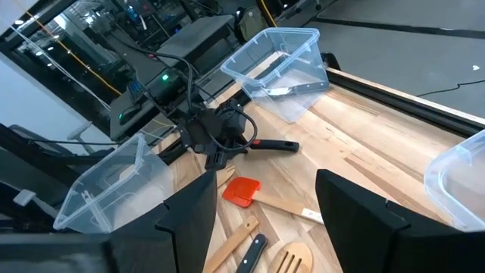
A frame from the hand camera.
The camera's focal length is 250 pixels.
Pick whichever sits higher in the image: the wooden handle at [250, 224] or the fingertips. The fingertips.
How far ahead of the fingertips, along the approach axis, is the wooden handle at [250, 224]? 0.278 m.
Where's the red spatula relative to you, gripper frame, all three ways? Left 0.023 m, down 0.244 m, forward 0.357 m.
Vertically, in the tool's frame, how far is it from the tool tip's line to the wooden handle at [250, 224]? Down 0.261 m.
